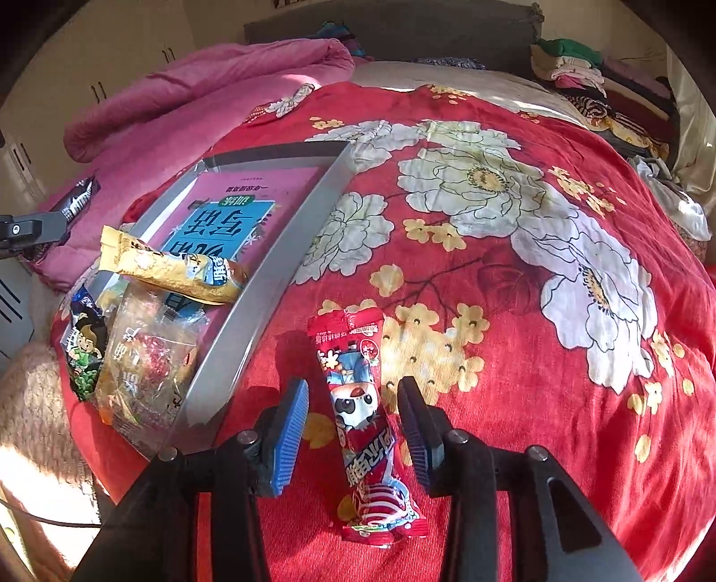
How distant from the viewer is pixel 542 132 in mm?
311

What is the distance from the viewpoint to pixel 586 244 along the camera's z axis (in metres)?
0.145

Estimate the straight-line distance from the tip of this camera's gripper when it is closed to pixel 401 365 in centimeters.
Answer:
2.6

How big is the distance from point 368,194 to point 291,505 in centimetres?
23.6

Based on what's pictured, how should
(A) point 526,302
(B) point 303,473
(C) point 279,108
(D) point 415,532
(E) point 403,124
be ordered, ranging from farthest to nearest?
(C) point 279,108 > (E) point 403,124 > (A) point 526,302 > (B) point 303,473 > (D) point 415,532

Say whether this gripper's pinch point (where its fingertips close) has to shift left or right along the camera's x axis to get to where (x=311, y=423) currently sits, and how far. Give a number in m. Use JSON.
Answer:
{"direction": "left", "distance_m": 0.023}

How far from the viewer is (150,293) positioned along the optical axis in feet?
0.427

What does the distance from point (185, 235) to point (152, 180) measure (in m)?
0.222

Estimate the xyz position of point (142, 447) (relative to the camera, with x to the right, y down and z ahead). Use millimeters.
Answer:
(-114, 72, 101)

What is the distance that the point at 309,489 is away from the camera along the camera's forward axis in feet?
0.371

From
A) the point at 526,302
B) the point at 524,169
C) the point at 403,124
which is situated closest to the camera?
the point at 526,302

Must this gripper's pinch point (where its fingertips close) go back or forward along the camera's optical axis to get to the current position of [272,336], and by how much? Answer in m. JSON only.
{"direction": "forward", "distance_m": 0.035}

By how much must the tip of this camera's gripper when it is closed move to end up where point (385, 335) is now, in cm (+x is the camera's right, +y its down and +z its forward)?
(1.6, -2.5, 1.9)

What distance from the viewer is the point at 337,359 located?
121 mm

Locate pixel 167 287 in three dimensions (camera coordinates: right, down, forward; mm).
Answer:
(-105, -14, 127)

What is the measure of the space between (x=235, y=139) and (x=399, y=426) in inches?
19.16

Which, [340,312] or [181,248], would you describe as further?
[181,248]

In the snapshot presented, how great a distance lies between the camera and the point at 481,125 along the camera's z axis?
0.313m

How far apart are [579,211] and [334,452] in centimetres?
25.6

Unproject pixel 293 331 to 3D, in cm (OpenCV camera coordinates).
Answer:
(-3.7, 1.1, 16.3)

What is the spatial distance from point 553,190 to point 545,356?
169 mm

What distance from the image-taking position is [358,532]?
91 mm

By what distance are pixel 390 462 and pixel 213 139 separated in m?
0.549

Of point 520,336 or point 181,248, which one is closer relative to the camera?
point 520,336

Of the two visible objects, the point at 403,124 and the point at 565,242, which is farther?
the point at 403,124

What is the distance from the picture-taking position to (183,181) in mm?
279

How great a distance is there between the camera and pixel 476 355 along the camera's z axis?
0.132 metres
